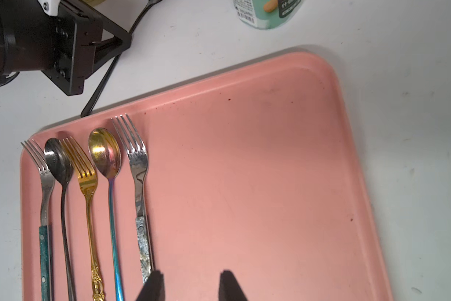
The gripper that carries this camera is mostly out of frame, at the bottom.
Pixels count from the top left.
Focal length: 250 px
the gold fork near 80,159 distance from fingertips = 24.6 centimetres.
closest to claw, the tray near 258,202 or the silver fork near 128,135 = The tray.
